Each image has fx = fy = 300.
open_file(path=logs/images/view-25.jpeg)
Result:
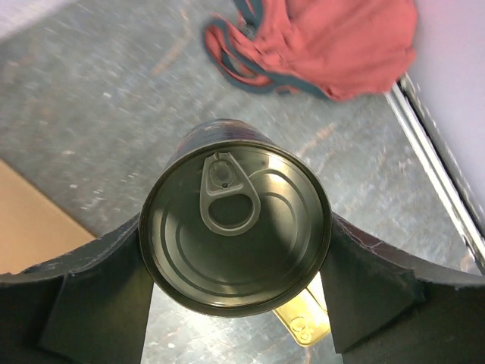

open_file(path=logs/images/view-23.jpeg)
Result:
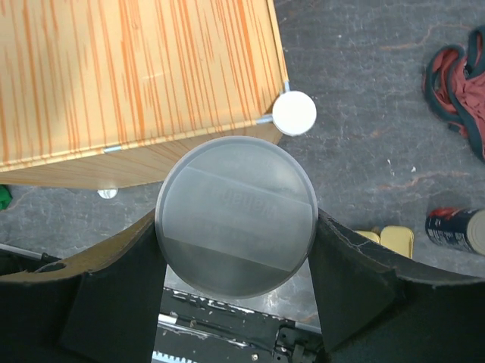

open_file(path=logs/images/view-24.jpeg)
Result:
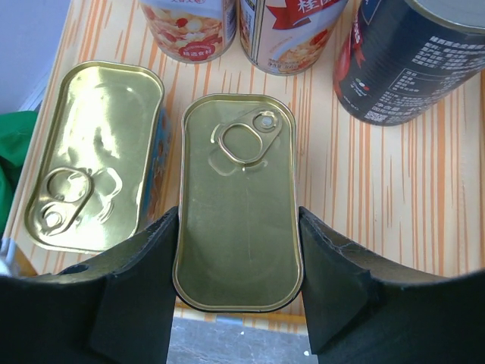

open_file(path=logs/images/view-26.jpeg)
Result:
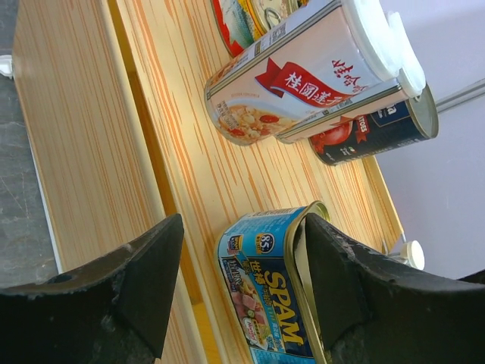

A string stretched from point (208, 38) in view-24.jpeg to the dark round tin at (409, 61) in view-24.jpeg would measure 12.1 centimetres.
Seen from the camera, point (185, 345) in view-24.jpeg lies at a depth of 44.9 centimetres.
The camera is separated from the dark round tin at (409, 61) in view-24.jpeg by 13.3 centimetres.
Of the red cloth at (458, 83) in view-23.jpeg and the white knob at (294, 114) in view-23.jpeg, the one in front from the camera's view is the white knob.
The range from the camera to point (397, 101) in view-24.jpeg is 16.8 centimetres.
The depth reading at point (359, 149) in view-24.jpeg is 20.6 centimetres.
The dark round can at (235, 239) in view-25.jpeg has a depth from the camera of 11.9 centimetres.
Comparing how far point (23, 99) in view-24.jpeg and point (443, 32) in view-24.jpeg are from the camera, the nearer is point (443, 32) in view-24.jpeg.
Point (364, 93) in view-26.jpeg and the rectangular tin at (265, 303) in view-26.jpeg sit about 16.4 centimetres from each other.
